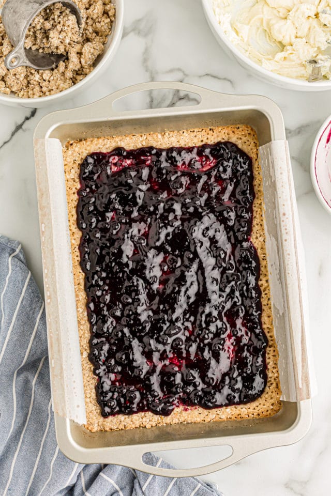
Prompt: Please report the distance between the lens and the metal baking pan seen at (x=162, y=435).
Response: Approximately 74.5 centimetres.

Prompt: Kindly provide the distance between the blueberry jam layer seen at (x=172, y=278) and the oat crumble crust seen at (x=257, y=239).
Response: Approximately 9.7 centimetres.

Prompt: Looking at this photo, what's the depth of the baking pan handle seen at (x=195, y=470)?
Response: Approximately 69.7 centimetres.

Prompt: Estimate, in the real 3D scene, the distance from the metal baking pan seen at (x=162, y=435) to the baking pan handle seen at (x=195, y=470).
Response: Approximately 6.2 centimetres.

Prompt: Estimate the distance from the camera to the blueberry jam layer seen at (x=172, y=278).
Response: Approximately 73.9 centimetres.

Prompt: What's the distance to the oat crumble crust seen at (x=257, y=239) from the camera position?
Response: Approximately 74.6 centimetres.

